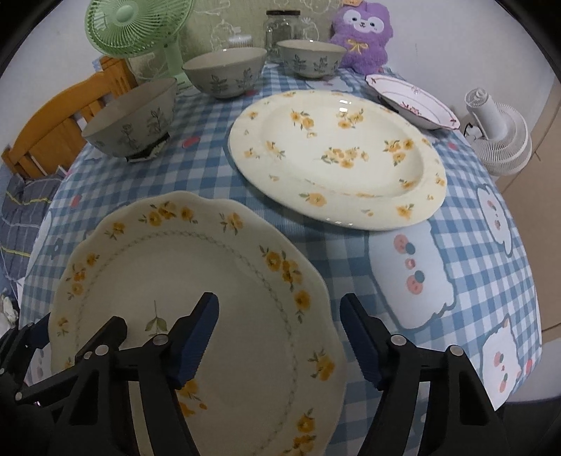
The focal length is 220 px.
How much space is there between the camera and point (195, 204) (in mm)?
133

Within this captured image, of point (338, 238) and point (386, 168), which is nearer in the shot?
point (338, 238)

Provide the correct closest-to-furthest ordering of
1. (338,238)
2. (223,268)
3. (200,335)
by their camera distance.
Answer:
1. (200,335)
2. (223,268)
3. (338,238)

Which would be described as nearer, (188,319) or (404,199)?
(188,319)

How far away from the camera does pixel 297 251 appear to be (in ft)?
0.373

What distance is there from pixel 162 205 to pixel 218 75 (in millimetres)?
195

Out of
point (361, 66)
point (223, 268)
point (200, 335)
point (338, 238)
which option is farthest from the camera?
point (361, 66)

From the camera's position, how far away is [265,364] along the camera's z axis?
0.352 ft

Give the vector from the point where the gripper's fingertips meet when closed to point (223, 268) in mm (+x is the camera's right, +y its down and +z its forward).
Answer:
(-36, -19, 3)

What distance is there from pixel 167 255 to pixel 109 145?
0.469 feet

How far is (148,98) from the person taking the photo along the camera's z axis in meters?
0.195

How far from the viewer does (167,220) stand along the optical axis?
0.451 ft

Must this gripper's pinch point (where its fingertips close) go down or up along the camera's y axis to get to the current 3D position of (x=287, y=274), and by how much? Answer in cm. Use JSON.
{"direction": "up", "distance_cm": 1.9}

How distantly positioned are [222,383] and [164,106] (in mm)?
243

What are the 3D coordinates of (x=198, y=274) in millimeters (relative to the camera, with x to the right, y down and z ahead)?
(-53, 22, 134)

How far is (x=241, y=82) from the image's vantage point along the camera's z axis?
22.8cm

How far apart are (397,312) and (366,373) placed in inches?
2.99

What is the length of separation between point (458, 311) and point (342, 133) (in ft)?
0.690

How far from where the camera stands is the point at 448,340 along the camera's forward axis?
11.5cm

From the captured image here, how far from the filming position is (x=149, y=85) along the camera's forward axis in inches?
7.42

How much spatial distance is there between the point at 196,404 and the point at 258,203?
154mm

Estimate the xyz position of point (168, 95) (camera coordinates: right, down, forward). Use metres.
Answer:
(-0.111, -0.145, 0.159)

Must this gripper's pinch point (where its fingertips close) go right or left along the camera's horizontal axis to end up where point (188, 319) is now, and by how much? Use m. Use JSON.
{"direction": "left", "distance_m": 0.041}

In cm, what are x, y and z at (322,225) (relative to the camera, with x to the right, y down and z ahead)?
(3.3, -1.2, 16.2)

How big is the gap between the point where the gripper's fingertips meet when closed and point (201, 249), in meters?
0.061

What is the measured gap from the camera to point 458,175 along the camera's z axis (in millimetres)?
195
